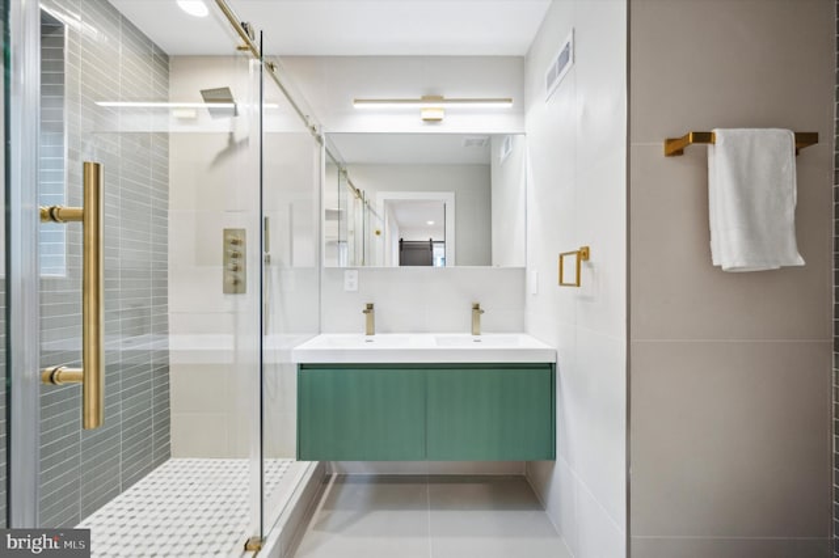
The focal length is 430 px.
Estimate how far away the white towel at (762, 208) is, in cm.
121.0
